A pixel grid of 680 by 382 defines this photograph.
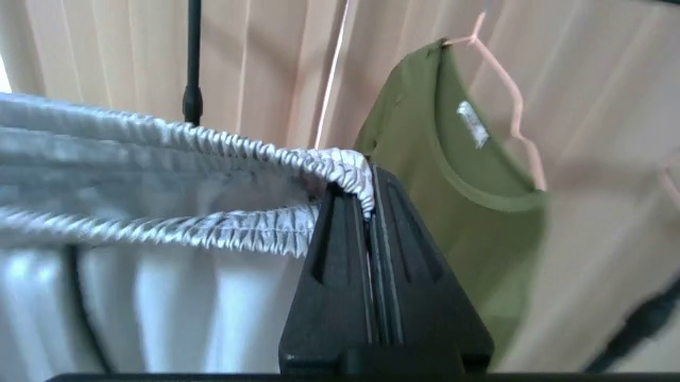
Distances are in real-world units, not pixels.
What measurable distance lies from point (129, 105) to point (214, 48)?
326 millimetres

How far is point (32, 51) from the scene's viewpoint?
89.9cm

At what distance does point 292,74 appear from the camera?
0.712 meters

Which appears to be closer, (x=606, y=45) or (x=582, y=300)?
(x=606, y=45)

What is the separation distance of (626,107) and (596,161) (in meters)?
0.100

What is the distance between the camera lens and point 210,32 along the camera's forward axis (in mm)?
726

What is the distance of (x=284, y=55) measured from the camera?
68.7cm

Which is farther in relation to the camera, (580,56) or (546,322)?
(546,322)

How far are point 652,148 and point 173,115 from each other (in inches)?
38.60

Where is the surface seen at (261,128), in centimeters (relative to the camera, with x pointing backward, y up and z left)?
(-77.3, 13.7, 16.9)

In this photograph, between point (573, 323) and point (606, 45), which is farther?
point (573, 323)

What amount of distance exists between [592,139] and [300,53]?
555 mm

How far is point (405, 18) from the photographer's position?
58.3 centimetres

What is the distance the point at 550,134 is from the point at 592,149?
7.3 centimetres

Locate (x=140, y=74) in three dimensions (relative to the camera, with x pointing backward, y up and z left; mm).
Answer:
(-830, 280, 477)

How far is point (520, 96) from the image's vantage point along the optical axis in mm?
588

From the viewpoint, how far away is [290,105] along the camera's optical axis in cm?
74.8

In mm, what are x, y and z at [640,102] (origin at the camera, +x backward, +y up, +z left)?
(-540, 139, -480)

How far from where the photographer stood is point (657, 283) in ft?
2.258

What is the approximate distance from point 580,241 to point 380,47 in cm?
55.0

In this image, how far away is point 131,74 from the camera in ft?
2.743
